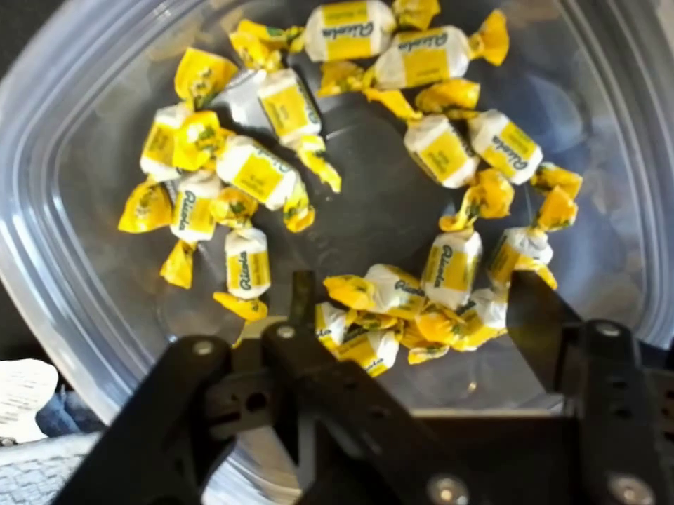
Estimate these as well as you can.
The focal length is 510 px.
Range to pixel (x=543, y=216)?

170mm

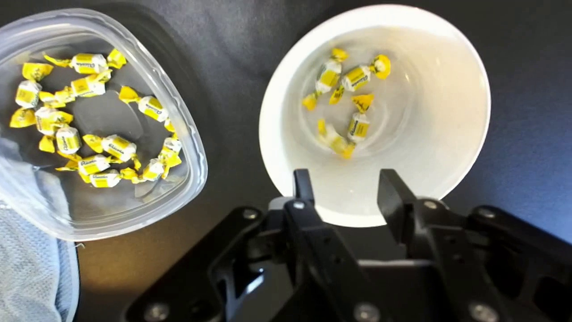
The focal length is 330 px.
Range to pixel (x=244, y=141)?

316mm

